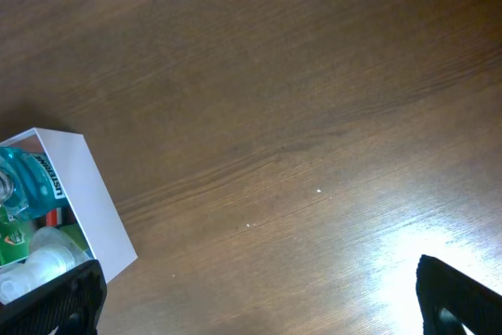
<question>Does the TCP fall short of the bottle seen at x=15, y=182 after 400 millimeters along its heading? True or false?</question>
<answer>False</answer>
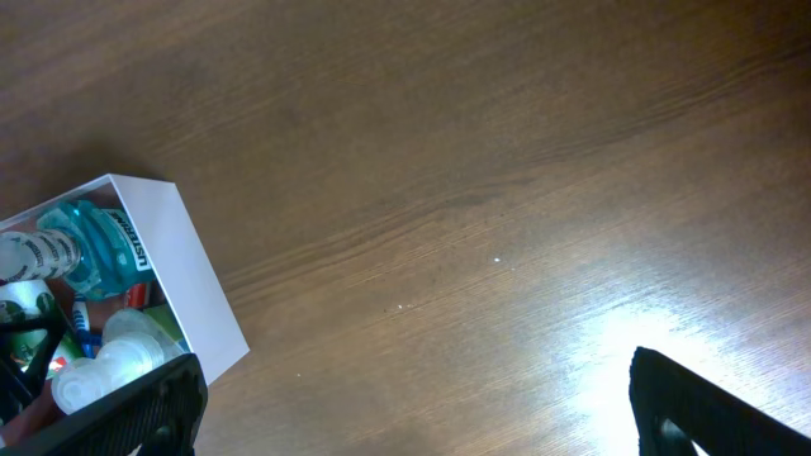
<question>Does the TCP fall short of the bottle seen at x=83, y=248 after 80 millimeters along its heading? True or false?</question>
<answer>True</answer>
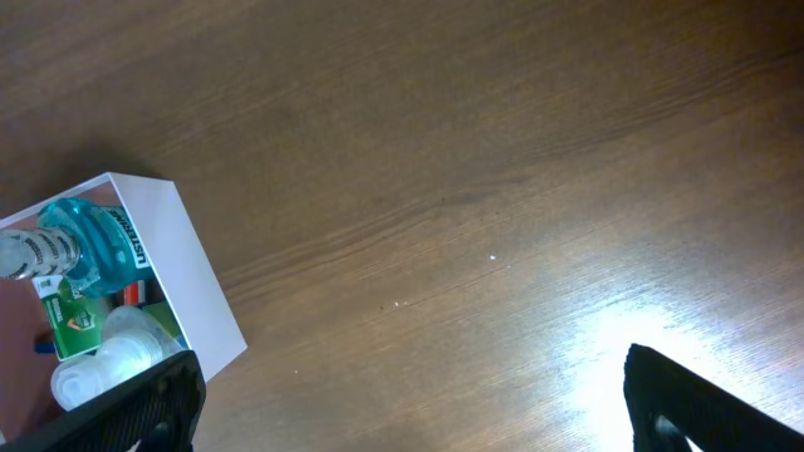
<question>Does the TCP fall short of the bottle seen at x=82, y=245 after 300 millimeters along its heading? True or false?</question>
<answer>False</answer>
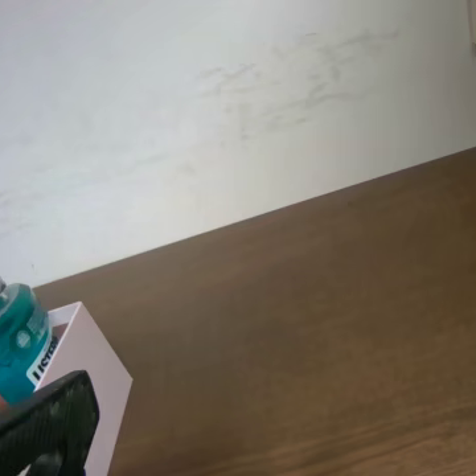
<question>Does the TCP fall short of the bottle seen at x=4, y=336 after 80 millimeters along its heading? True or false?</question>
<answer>True</answer>
